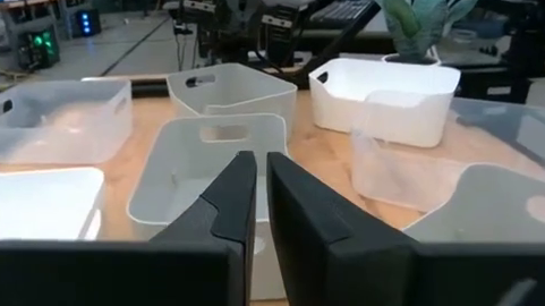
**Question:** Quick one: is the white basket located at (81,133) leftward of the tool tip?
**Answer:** yep

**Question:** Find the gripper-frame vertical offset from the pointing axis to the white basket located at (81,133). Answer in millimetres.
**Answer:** down 142 mm

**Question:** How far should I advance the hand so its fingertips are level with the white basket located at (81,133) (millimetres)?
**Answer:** 353 mm

